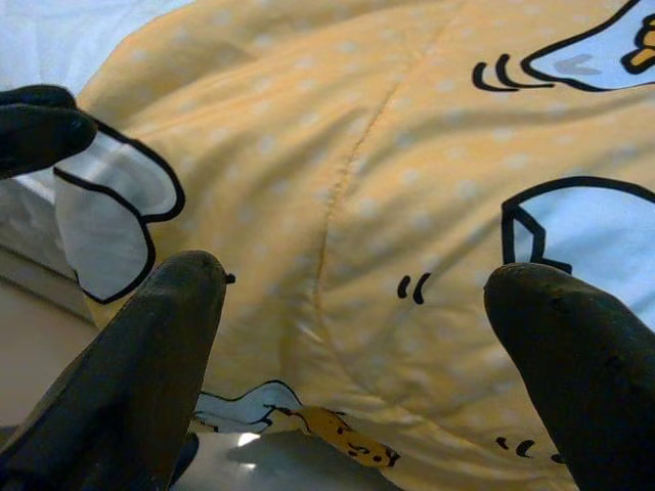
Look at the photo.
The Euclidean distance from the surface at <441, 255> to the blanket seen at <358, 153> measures 75 millimetres.
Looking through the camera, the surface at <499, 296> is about 97 millimetres away.
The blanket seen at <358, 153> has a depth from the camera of 243 millimetres.
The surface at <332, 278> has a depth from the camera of 250 millimetres.
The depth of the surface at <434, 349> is 249 millimetres.
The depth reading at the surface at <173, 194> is 271 millimetres.
